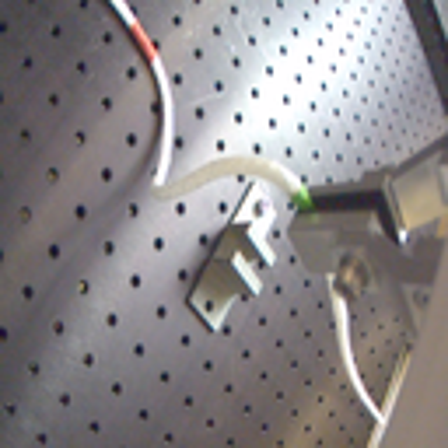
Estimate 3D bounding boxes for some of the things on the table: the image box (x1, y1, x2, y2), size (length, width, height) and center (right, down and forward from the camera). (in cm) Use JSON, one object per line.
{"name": "metal bracket", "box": [189, 186, 276, 332], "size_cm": [8.5, 3.1, 2.8], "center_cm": [1.4, 1.7, 25.9]}

